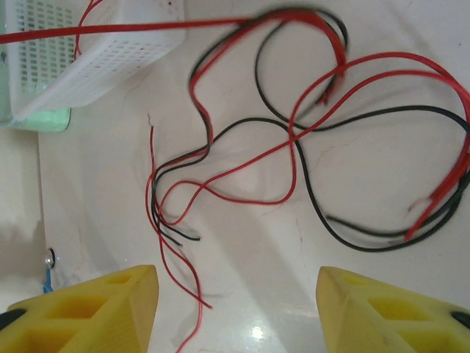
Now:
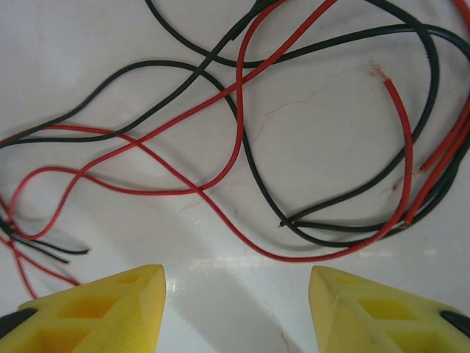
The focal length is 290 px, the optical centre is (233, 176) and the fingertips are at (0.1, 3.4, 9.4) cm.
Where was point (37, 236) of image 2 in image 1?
[173, 225]
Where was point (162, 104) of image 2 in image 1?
[254, 144]
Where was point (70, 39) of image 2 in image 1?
[210, 104]
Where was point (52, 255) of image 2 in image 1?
[175, 240]
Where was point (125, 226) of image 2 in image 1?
[225, 223]
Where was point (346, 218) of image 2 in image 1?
[373, 230]
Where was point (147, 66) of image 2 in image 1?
[250, 121]
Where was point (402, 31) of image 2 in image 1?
[413, 109]
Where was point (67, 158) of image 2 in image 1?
[196, 175]
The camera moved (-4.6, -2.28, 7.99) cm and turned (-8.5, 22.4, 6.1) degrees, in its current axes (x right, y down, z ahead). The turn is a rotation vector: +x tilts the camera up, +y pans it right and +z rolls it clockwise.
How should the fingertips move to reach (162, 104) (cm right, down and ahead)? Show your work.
Match in image 1: (254, 144)
Lens distortion: small
With the camera's turn undone = (254, 144) rotated by (8.5, -22.4, -6.1) degrees = (130, 100)
Parallax in x = 130 - 162 = -32 px
Pixels from centre = 130 - 233 = -103 px
Depth = (focal length · move right - pixels from centre · move ahead) / parallax = (290 · (-4.6) - (-103) · 7.99) / (-32) = (-1334 - (-822.97)) / (-32) = -511.03 / (-32) = 16.0 cm
Right of the camera = (x - centre x) · depth / focal length = (162 - 233) · 16.0 / 290 = -3.9 cm
Down from the camera = (y - centre y) · depth / focal length = (104 - 176) · 16.0 / 290 = -4.0 cm
Offset = (right, down, depth) - fingertips = (-3.9, -4.0, 16.0) - (0.1, 3.4, 9.4) = (-4.0, -7.4, 6.6) cm
If I closed now, would that point be between the fingertips? no
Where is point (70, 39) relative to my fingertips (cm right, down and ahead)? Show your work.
Match in image 1: (210, 104)
Lens distortion: small, but the parallax is too slight for a reliable depth
Depth by eye ≈ 18.6 cm
Right of the camera ≈ -10.6 cm
Down from the camera ≈ -8.9 cm
Offset = (right, down, depth) - fingertips = (-10.6, -8.9, 18.6) - (0.1, 3.4, 9.4) = (-10.7, -12.3, 9.2) cm
If I closed now, would that point be between the fingertips? no
